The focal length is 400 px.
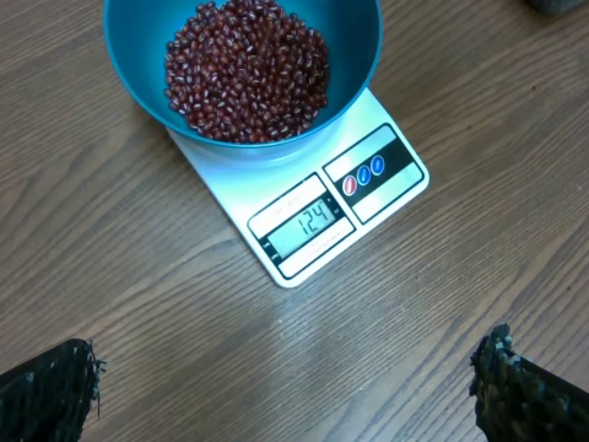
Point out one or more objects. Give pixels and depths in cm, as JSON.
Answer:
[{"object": "scale", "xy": [398, 155], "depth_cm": 32.0}, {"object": "beans", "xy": [249, 68], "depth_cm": 28.0}, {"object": "blue bowl", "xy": [135, 55], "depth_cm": 25.3}]

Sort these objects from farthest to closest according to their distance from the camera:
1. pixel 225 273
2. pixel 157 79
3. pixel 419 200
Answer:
1. pixel 419 200
2. pixel 225 273
3. pixel 157 79

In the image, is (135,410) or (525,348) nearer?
(135,410)

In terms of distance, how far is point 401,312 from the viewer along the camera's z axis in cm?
31.6

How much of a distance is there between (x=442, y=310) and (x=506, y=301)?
0.055 metres

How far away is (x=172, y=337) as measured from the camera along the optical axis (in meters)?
0.297

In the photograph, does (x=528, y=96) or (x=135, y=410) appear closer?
(x=135, y=410)

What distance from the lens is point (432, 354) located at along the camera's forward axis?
313 millimetres

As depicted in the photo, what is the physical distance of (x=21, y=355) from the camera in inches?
11.21

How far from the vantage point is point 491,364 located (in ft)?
0.300

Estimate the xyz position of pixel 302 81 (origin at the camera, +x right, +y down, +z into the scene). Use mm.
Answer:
(6, -100, 288)

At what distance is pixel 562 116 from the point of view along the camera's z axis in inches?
14.26

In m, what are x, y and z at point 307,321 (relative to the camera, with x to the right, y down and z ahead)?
(0.010, 0.077, 0.308)

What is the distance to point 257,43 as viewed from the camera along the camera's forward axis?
0.940 feet

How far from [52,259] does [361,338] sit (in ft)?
0.803

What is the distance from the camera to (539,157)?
352mm

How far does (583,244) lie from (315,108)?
25.9 centimetres

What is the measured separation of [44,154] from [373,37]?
0.868ft
